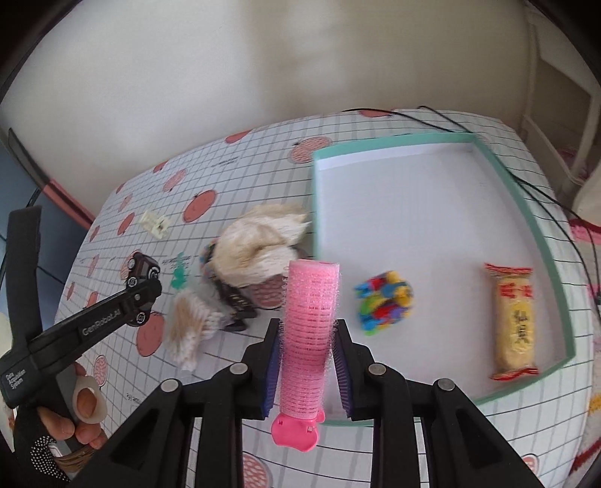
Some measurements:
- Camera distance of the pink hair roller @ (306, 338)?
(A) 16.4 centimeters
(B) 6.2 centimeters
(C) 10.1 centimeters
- (C) 10.1 centimeters
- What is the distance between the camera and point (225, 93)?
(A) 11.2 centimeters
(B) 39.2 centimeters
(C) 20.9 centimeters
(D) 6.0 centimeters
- (B) 39.2 centimeters
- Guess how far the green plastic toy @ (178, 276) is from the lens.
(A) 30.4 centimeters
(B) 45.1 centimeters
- (A) 30.4 centimeters
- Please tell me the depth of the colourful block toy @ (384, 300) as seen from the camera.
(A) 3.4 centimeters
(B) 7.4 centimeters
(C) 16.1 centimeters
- (C) 16.1 centimeters
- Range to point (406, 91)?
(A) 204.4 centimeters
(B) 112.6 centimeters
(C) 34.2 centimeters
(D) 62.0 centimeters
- (C) 34.2 centimeters
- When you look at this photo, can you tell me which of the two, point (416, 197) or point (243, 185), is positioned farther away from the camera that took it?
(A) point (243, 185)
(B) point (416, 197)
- (A) point (243, 185)
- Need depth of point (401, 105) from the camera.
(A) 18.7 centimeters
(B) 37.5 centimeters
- (B) 37.5 centimeters
